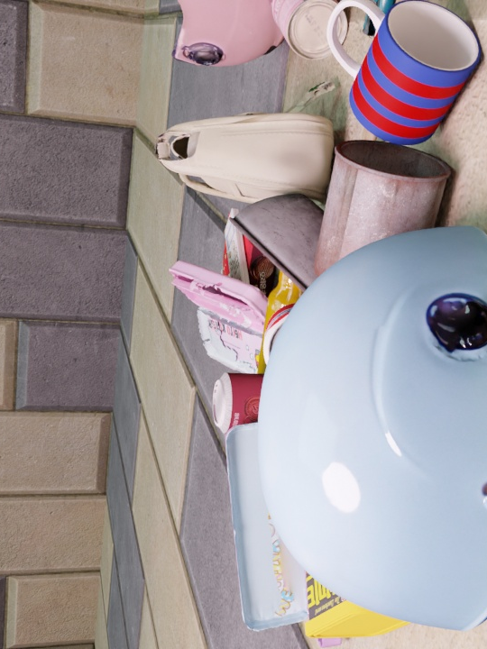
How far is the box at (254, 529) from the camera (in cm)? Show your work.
Edge pixels: (255, 423), (277, 628)
Real size ≈ 20.1 cm
Size in pixels = √((277 − 255)² + (628 − 423)²) = 206 px
Focal length ≈ 830 px
Depth = focal length × real size / size in pixels = 830 × 20.1 / 206 = 81.0 cm
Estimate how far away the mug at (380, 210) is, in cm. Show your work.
Edge pixels: (315, 272), (451, 169)
Real size ≈ 13.8 cm
Size in pixels = √((451 − 315)² + (272 − 169)²) = 171 px
Depth = focal length × real size / size in pixels = 830 × 13.8 / 171 = 67.0 cm
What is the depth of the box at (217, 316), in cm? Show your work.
Edge pixels: (175, 261), (258, 372)
Real size ≈ 17.5 cm
Size in pixels = √((258 − 175)² + (372 − 261)²) = 139 px
Depth = focal length × real size / size in pixels = 830 × 17.5 / 139 = 104.5 cm
